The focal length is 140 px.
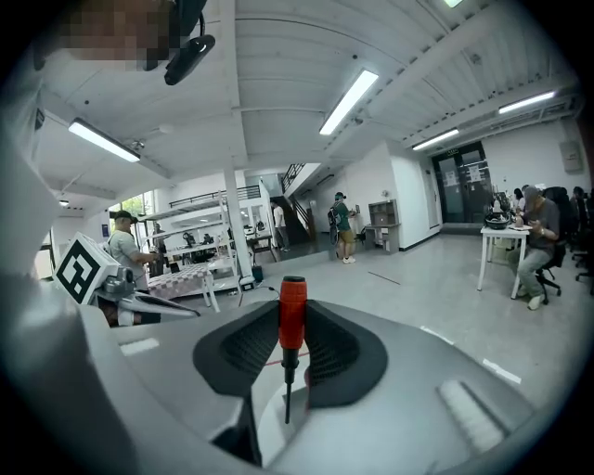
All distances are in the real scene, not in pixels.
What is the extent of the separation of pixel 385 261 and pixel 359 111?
9.718ft

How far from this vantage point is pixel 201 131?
1732 millimetres

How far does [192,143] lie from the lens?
192.1cm

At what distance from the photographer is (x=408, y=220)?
295.5cm

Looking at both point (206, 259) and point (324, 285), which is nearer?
point (324, 285)

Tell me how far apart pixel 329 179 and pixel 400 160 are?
280.1 cm

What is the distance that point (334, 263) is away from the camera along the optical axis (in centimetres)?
329.4

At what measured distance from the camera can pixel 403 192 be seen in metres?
2.905

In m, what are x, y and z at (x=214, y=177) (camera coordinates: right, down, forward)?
(-4.524, -3.208, 7.042)

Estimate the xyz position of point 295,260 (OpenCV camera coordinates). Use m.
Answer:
(0.027, 0.641, 3.371)

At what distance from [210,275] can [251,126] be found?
243.4cm

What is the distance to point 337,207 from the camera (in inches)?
122.74

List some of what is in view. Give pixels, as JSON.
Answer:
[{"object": "screwdriver", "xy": [292, 314]}]

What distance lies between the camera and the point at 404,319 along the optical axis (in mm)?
1119

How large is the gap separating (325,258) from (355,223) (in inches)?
68.10

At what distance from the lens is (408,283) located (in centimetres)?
168.9

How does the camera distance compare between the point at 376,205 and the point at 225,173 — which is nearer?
the point at 225,173

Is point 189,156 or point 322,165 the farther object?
point 322,165
